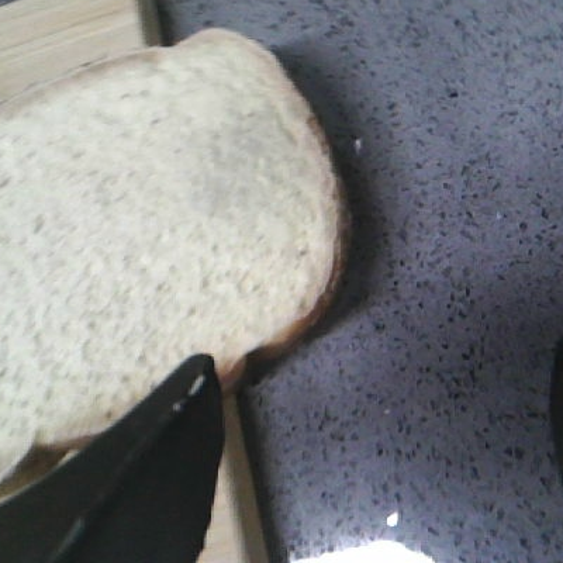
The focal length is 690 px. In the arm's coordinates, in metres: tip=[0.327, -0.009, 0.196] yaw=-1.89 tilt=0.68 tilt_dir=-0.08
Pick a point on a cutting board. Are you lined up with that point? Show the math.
Cutting board: pixel (19, 45)
Where the gripper would land, going straight down: (454, 409)
Offset right in the picture: about -0.145 m
Offset up in the picture: about 0.127 m
Picture right, in the arm's axes = (cos(yaw), sin(yaw)) = (cos(-1.89), sin(-1.89)) = (-0.314, -0.949)
Picture up, in the arm's axes = (-sin(yaw), cos(yaw)) = (0.949, -0.314)
Move = offset right * picture right + offset up * picture up = -0.145 * (-0.314, -0.949) + 0.127 * (0.949, -0.314) = (0.166, 0.098) m
New position = tip + move = (0.327, -0.009) + (0.166, 0.098) = (0.493, 0.089) m
Length of the move = sqrt(0.166^2 + 0.098^2) = 0.193 m
Lined up (within 0.02 m)? 0.193 >= 0.02, so no
